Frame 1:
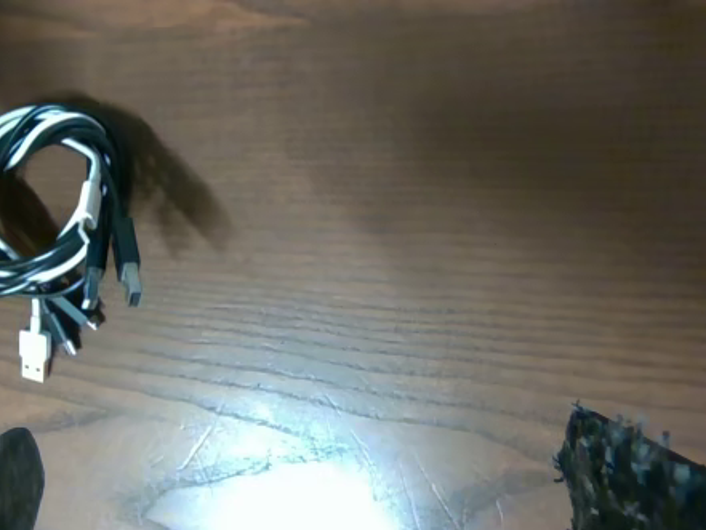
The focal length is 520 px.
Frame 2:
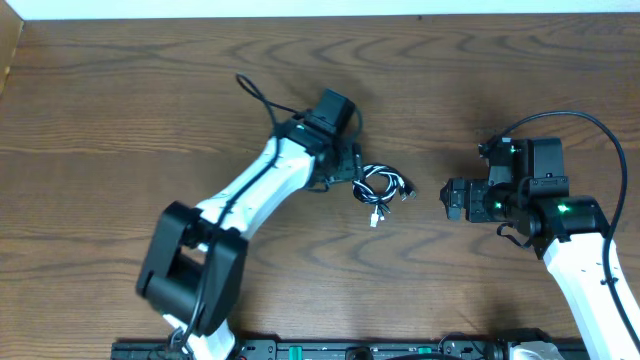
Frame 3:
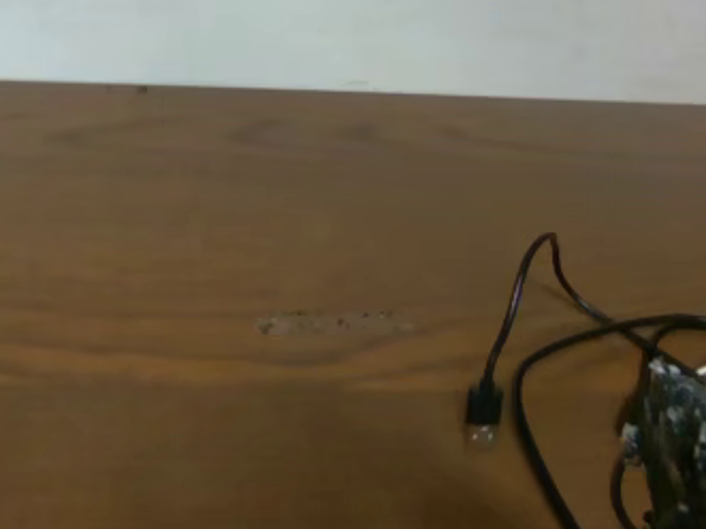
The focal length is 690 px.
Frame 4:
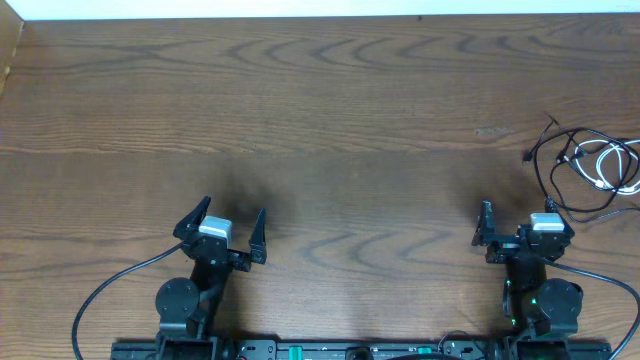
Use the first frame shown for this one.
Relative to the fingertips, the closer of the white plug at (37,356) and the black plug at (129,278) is the black plug.
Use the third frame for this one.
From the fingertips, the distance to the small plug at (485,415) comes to 0.25 m.
